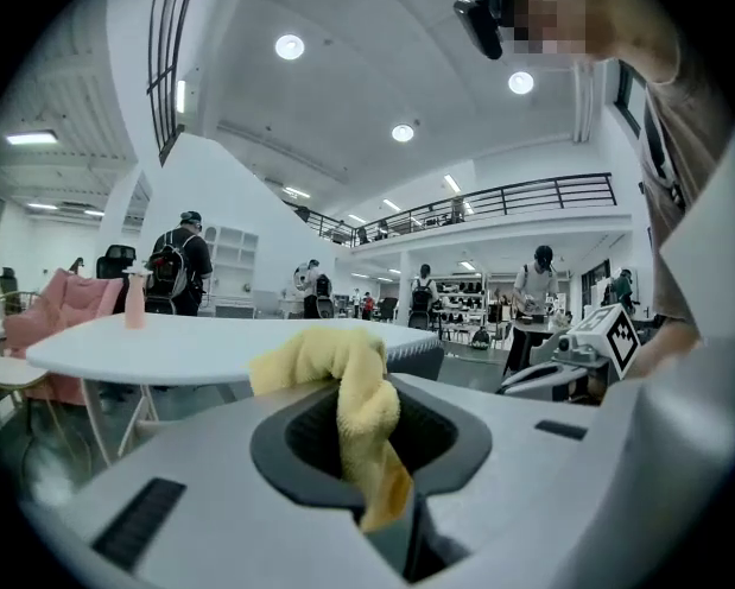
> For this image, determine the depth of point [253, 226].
The camera sees point [253, 226] at a depth of 2.89m.
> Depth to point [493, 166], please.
Judging by eye, point [493, 166] is 3.52m from the camera.
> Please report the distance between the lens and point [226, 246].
The camera sees point [226, 246] at a depth of 2.53m.
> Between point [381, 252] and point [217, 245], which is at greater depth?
Between point [381, 252] and point [217, 245], the object deeper in the scene is point [381, 252].
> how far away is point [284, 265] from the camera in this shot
The camera is separated from point [284, 265] by 3.48m.
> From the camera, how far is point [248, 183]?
From the lens, point [248, 183] is about 2.72m away.
